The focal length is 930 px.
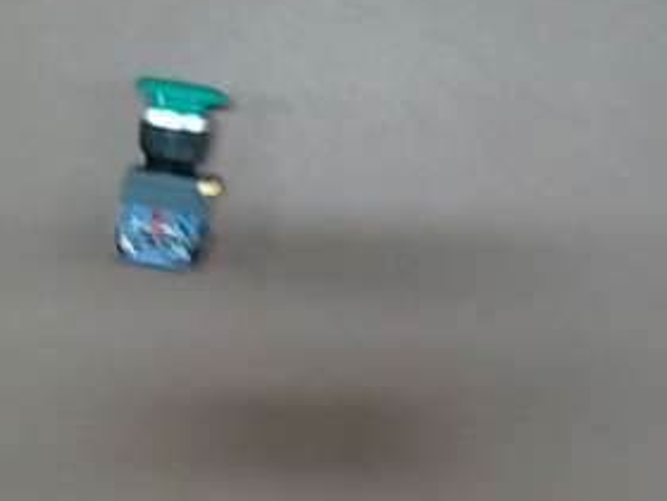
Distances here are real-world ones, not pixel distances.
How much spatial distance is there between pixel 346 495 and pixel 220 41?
21.4cm

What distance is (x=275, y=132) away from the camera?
0.409 meters

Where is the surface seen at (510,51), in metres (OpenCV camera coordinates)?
(0.077, -0.086, 0.403)

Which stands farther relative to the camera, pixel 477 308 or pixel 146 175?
pixel 477 308

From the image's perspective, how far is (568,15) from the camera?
0.401 m

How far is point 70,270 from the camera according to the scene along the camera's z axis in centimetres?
41.8

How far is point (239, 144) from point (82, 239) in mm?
84

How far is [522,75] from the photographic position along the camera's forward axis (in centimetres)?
40.4

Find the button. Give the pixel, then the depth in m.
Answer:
(175,177), 0.385 m

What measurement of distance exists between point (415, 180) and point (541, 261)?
0.067 meters

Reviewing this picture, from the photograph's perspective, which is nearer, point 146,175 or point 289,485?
point 146,175

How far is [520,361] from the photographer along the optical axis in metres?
0.418

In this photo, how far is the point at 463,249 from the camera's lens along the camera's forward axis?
1.355ft

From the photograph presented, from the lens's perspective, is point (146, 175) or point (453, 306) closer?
point (146, 175)

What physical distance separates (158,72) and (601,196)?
7.98 inches

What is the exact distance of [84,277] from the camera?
0.418 meters

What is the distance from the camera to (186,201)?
1.265 feet

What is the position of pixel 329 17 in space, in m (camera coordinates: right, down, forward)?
(-0.002, -0.101, 0.403)
